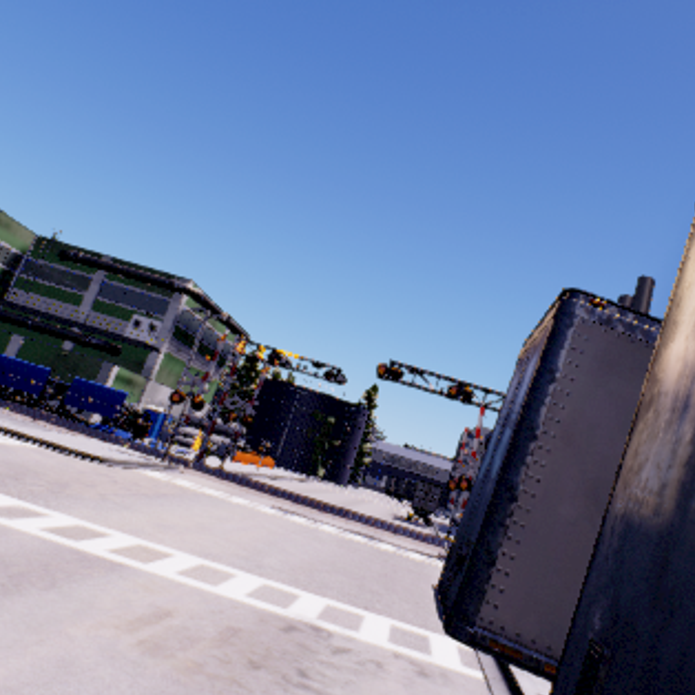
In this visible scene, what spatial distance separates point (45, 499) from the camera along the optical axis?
730 inches

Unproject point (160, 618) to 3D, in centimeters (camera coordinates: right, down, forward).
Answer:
(-257, 379, 1098)

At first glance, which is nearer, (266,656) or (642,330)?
(642,330)

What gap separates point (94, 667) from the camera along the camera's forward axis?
837 centimetres

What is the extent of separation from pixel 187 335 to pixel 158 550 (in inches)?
2360

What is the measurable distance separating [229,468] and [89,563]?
43797 mm

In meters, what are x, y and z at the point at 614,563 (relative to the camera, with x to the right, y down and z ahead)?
(1.04, 0.82, 2.72)

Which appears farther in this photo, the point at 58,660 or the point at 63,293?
the point at 63,293

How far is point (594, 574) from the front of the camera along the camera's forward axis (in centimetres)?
293

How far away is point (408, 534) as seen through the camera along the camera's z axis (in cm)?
4027

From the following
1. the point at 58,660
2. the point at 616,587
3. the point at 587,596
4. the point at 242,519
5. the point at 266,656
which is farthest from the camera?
the point at 242,519

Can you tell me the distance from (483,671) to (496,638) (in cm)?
895

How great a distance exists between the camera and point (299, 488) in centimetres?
6537

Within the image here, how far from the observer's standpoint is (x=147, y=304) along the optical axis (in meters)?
70.5

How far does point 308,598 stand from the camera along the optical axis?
51.3 feet

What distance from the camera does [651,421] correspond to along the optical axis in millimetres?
2851

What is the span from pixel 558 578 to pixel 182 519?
1828 centimetres

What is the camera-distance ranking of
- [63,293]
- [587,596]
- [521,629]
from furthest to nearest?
[63,293], [521,629], [587,596]

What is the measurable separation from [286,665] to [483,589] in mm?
5915

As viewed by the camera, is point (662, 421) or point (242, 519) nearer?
point (662, 421)

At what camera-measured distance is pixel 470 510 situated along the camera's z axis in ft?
23.5

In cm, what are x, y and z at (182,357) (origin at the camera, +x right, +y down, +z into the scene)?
(-1634, 60, 7547)

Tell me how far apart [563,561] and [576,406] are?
1163 millimetres
